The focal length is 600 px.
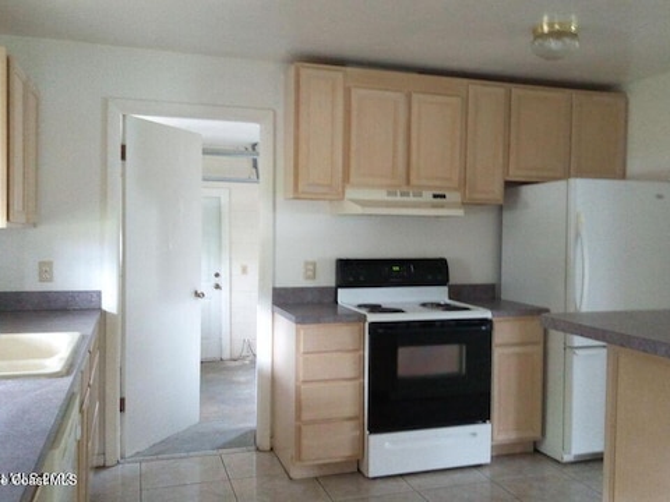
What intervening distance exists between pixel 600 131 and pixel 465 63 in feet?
3.51

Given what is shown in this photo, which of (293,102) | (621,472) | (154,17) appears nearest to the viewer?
(621,472)

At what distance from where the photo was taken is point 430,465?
10.8 feet

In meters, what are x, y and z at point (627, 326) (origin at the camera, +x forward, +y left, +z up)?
(1.65, -0.82, -0.21)

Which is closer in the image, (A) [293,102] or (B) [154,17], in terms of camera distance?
(B) [154,17]

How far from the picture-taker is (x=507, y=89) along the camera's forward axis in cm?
376

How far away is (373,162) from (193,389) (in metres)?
1.93

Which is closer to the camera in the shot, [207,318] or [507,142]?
[507,142]

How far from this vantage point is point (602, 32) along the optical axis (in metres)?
2.98

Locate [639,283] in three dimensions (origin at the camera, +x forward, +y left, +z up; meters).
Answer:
(3.49, -1.81, -0.19)

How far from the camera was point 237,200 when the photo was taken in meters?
6.21

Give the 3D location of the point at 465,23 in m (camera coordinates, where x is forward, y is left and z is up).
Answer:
(2.91, -0.64, 1.11)

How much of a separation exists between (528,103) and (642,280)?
51.3 inches

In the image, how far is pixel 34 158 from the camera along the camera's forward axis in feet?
10.5

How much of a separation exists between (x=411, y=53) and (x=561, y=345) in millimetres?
1909

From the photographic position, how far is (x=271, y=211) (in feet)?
12.1

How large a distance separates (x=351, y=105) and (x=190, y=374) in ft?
6.64

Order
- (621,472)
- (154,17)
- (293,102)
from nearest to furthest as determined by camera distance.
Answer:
(621,472) → (154,17) → (293,102)

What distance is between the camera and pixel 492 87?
3730 mm

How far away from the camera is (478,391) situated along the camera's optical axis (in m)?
3.39

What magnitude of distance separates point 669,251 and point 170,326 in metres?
3.08

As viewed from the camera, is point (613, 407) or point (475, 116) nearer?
point (613, 407)

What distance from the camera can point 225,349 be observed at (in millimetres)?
6248
